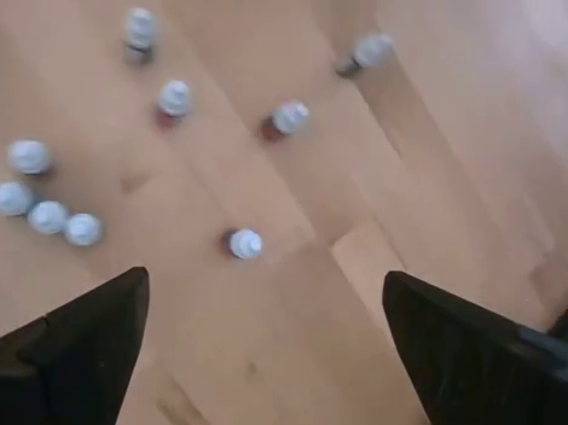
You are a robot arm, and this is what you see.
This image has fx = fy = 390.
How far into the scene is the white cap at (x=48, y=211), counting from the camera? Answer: Approximately 7.9 inches
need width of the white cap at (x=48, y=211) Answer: Approximately 0.7 inches
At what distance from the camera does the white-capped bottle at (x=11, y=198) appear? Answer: Approximately 7.7 inches
